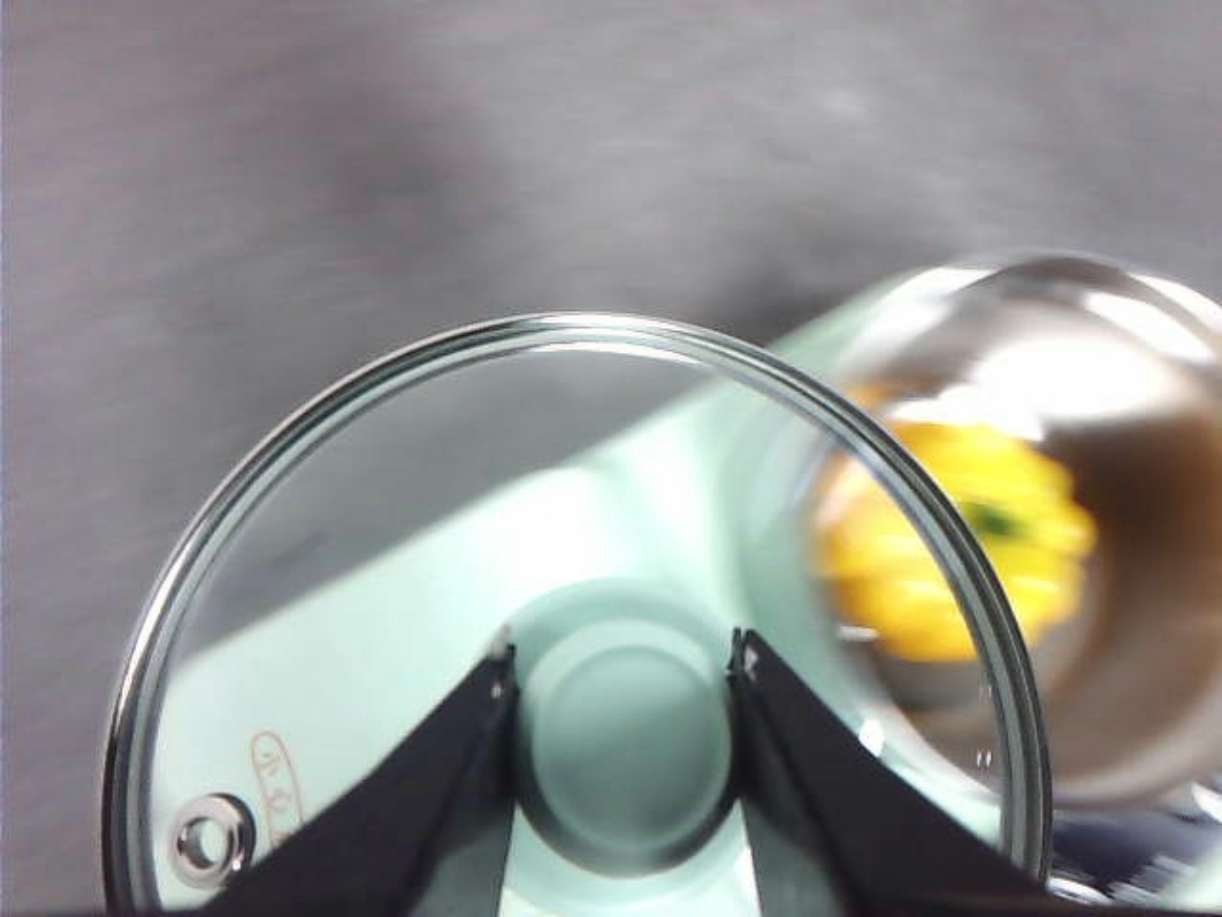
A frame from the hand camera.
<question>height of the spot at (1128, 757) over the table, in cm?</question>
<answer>Its height is 10.0 centimetres.</answer>
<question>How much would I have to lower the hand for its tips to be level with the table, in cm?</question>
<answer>I'd estimate 23.7 centimetres.</answer>
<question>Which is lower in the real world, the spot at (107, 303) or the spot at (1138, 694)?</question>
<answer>It's the spot at (107, 303).</answer>
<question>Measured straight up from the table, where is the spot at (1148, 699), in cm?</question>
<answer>Its height is 9.5 centimetres.</answer>
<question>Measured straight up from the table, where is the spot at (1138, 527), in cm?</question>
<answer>It's 9.3 centimetres up.</answer>
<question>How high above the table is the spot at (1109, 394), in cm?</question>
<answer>It's 11.2 centimetres up.</answer>
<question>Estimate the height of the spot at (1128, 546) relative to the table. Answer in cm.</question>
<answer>Its height is 9.0 centimetres.</answer>
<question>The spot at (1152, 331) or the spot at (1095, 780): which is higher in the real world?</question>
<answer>It's the spot at (1152, 331).</answer>
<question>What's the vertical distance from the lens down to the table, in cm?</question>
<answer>The camera is at 36.3 centimetres.</answer>
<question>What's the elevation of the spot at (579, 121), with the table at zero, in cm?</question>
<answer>Its height is 0.0 centimetres.</answer>
